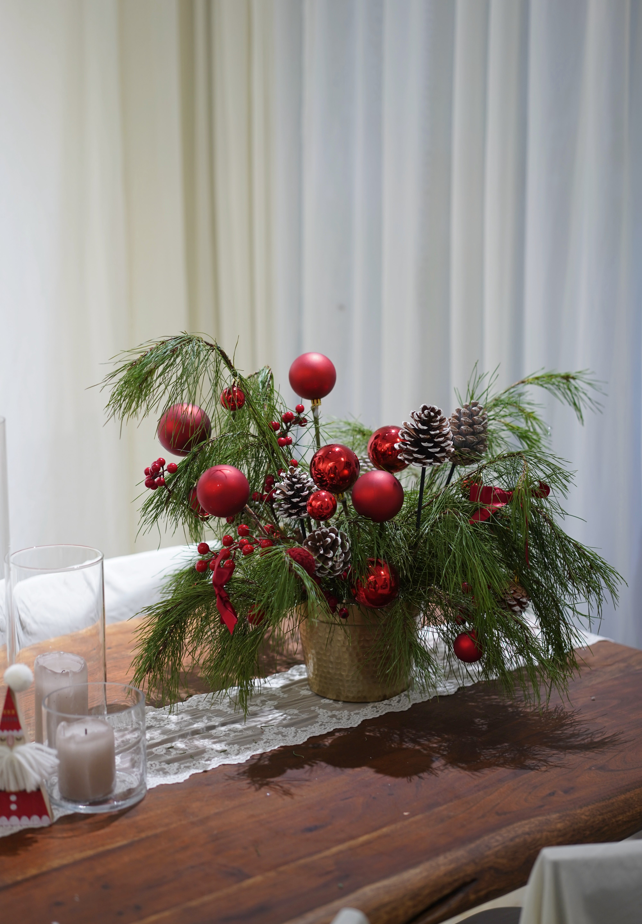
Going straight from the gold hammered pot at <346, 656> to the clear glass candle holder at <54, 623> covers 35 cm.
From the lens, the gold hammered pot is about 148 cm away.
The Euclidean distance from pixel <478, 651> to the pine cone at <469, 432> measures 26 cm.
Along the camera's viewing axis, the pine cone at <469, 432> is 150 cm out.
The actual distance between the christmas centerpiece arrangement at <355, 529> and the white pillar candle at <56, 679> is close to 37 cm.
